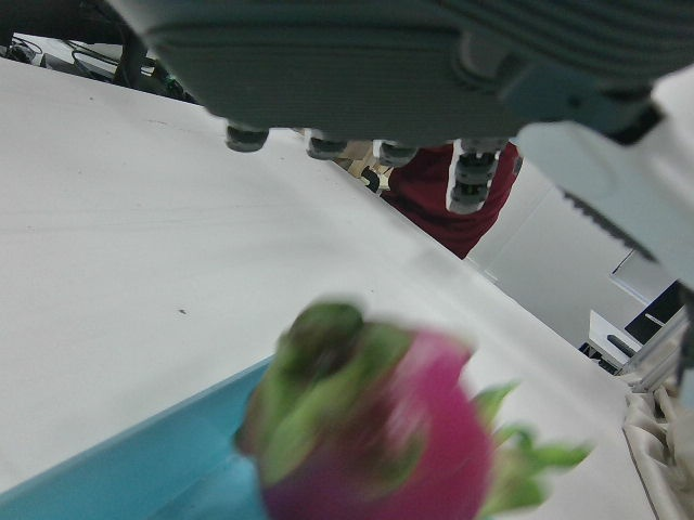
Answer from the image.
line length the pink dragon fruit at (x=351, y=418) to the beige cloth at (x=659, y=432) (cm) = 94.4
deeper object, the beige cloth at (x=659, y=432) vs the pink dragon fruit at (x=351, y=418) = beige cloth
